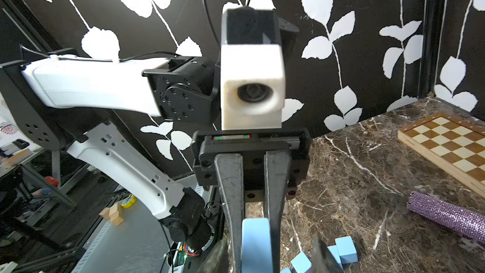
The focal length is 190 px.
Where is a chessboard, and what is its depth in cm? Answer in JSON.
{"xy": [471, 155], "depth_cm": 38.2}
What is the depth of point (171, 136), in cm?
67.4
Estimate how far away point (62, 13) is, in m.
0.478
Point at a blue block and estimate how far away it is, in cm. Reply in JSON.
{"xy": [255, 253], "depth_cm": 10.6}
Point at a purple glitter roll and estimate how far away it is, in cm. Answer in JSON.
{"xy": [477, 226], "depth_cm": 29.0}
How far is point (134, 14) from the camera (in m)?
0.489
